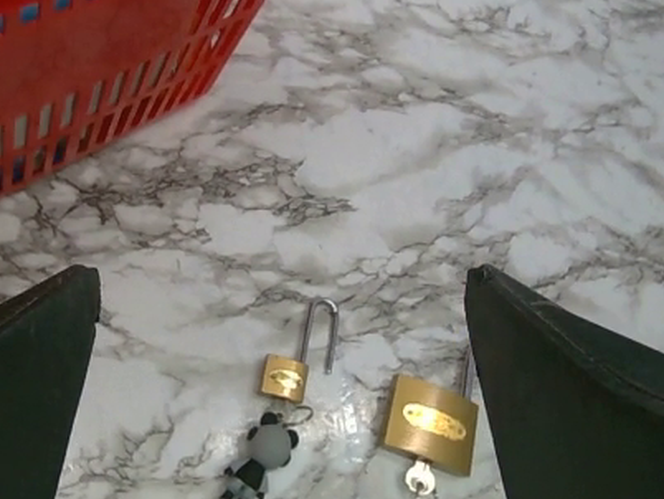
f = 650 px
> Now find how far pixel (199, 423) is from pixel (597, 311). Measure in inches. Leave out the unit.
14.0
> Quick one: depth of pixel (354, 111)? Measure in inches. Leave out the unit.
22.1
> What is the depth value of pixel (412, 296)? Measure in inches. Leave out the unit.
19.9
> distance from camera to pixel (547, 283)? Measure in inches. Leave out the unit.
22.2
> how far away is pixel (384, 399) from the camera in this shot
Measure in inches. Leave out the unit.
18.3
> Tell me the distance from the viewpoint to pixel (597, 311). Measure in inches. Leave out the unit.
22.5
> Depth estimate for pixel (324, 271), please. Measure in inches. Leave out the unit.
19.2
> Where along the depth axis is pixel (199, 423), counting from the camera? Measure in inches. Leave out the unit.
16.2
